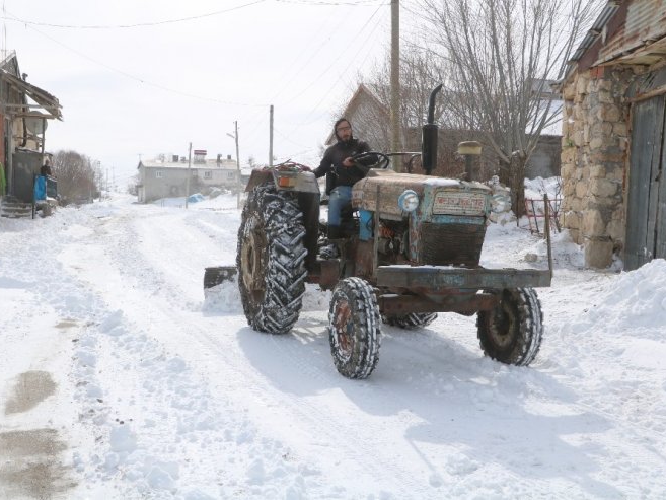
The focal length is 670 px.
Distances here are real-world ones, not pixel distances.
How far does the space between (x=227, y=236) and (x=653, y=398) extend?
1265 centimetres

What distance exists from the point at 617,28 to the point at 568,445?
788cm

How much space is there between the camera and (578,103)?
436 inches

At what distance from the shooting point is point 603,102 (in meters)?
10.3

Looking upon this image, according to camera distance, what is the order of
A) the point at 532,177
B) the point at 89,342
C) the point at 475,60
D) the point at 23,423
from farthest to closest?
the point at 532,177, the point at 475,60, the point at 89,342, the point at 23,423

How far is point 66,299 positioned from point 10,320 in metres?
0.96

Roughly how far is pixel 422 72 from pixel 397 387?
15.1 meters

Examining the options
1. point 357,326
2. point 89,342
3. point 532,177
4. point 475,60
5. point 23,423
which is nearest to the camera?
point 23,423

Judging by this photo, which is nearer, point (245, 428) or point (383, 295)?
point (245, 428)

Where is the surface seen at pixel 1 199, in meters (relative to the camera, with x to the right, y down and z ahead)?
(-10.26, -1.57, 20.84)

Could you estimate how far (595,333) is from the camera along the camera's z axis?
20.9 feet

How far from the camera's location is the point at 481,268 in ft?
15.9

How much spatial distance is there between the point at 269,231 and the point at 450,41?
10838mm

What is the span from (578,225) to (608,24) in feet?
10.3

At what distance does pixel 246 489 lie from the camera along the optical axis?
123 inches

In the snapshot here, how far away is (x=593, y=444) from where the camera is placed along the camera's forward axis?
12.5 feet

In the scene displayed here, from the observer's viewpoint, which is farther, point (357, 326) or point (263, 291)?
point (263, 291)

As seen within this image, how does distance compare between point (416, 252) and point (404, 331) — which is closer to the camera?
point (416, 252)

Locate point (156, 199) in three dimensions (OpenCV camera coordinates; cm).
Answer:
(-2085, -599, 7955)

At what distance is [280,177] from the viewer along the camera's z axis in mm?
6211

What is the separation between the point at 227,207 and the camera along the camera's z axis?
46713 millimetres

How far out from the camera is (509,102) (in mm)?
15362

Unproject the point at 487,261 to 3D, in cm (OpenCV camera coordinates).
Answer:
(279, 20, 1217)
